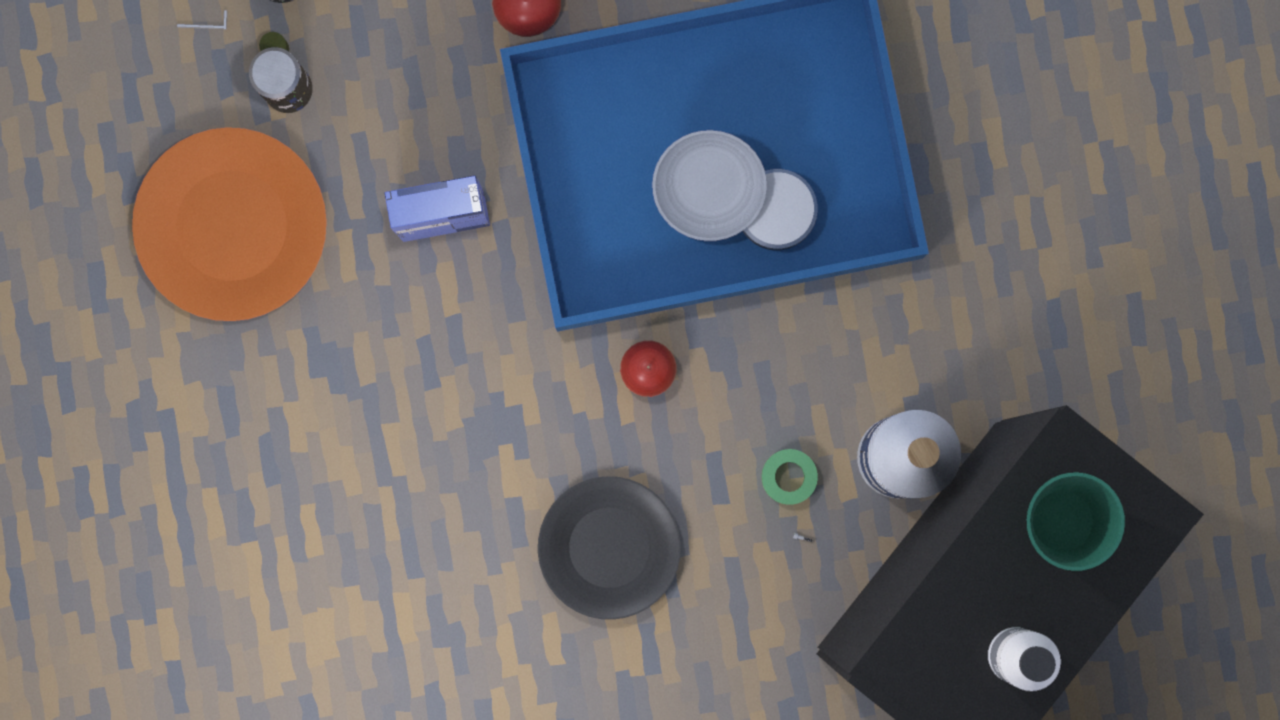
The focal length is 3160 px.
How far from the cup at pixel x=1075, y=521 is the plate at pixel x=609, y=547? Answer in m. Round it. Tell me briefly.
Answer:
Just about 0.7 m.
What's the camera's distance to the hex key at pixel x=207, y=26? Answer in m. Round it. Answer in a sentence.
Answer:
It's 3.4 m away.
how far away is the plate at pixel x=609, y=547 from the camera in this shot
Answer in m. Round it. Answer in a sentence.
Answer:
It's about 3.4 m away.
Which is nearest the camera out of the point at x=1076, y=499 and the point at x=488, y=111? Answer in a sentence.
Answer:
The nearer one is the point at x=1076, y=499.
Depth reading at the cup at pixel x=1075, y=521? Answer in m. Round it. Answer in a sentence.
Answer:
The depth is 2.9 m.
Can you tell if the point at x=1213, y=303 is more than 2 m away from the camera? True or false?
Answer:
true
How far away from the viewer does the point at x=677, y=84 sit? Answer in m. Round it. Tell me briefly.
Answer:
About 3.4 m.
